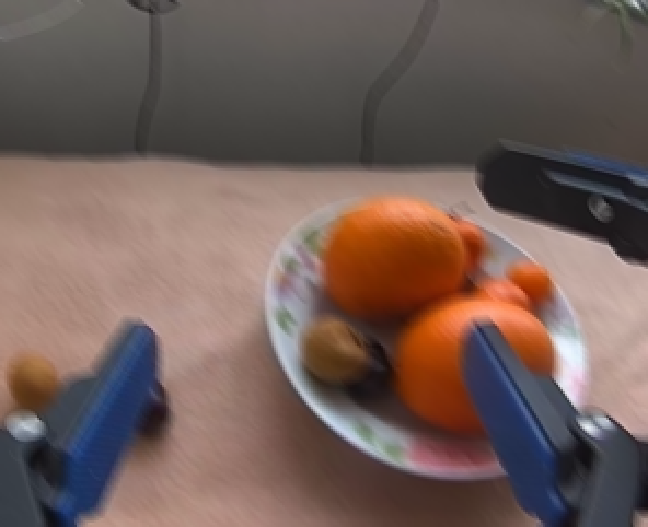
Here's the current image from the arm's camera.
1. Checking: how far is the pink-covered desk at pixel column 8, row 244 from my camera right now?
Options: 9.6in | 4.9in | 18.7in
9.6in
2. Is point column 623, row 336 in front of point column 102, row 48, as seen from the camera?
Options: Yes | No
Yes
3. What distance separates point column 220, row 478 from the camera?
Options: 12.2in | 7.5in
7.5in
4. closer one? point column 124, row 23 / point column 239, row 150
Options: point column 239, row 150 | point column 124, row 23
point column 124, row 23
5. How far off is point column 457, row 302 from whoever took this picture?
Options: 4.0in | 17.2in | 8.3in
8.3in
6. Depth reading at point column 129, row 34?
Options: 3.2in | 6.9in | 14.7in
14.7in
